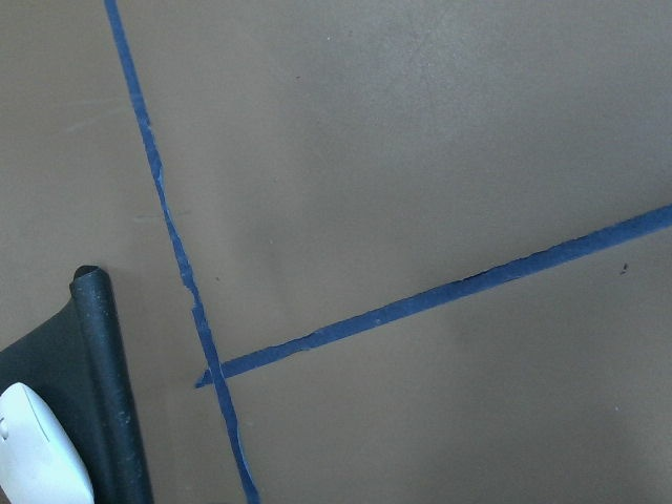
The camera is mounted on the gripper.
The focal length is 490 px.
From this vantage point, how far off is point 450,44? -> 27.8 centimetres
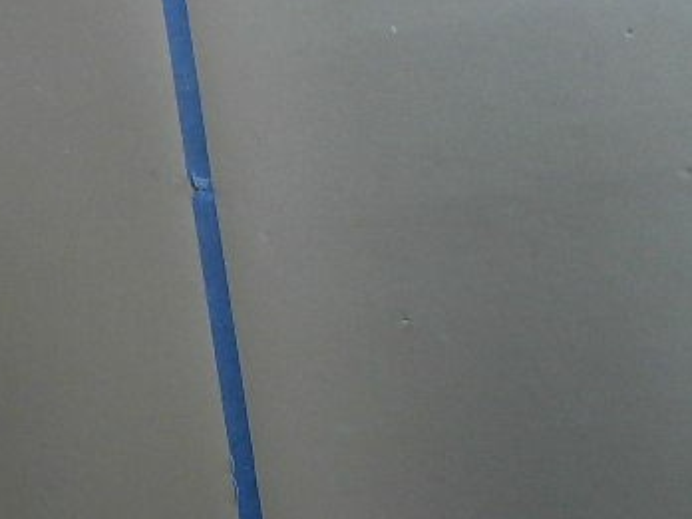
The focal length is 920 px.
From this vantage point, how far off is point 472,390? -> 40.2 centimetres
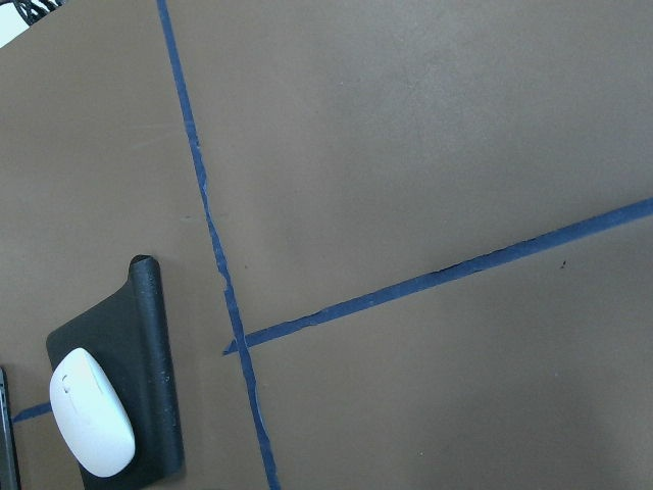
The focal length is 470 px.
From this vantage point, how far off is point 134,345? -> 40.7 centimetres
